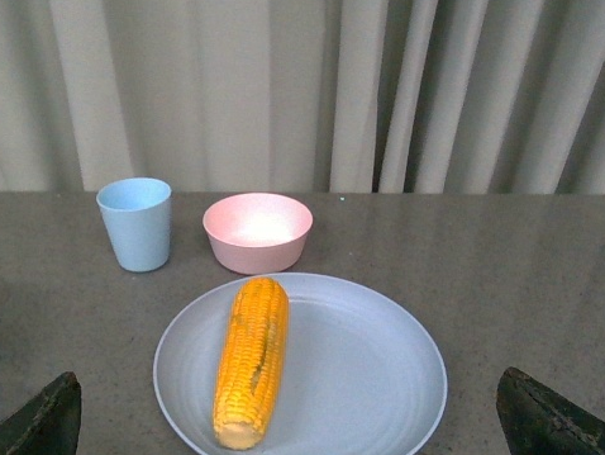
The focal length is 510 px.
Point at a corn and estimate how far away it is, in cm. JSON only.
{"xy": [249, 371], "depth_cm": 35.9}
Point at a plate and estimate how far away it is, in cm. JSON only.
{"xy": [365, 379], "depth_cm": 41.0}
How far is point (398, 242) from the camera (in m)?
0.606
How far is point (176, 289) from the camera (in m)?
0.530
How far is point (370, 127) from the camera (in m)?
0.653
